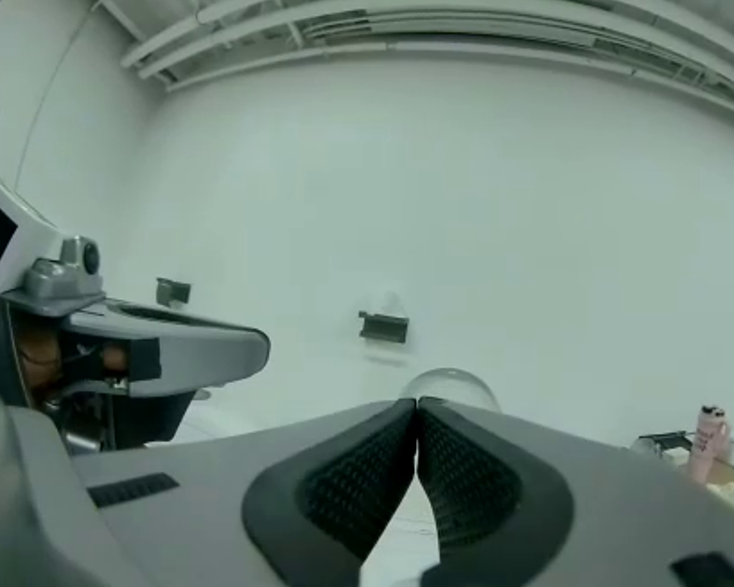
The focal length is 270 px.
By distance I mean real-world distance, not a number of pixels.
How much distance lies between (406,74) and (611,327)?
4.985 feet

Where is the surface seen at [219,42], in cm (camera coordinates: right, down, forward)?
(-97.9, -145.4, 118.3)

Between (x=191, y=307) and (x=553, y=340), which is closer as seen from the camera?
(x=553, y=340)

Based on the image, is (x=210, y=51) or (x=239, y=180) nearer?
(x=239, y=180)

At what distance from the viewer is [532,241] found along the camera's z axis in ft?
2.900

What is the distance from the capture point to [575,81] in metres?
0.859

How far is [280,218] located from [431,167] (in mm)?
704

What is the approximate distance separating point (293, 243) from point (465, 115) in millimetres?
967

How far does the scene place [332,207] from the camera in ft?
3.711

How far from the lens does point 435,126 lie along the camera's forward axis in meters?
1.046

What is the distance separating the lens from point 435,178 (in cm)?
102.0

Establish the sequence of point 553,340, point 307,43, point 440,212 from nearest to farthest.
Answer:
point 553,340, point 440,212, point 307,43

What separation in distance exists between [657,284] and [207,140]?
2.452m

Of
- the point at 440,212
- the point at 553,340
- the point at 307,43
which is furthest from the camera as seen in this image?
the point at 307,43

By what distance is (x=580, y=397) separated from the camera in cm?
77.3

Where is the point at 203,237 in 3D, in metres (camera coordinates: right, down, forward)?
(-0.850, -0.265, 1.320)

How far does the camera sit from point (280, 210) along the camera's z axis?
1204 mm

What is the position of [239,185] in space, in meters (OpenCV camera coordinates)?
(-0.670, -0.531, 1.299)

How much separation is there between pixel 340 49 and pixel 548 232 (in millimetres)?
1460

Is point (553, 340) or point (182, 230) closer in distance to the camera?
point (553, 340)

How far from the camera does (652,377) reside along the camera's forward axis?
2.233ft

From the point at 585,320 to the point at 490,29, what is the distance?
149.1 cm

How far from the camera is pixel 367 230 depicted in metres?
1.075
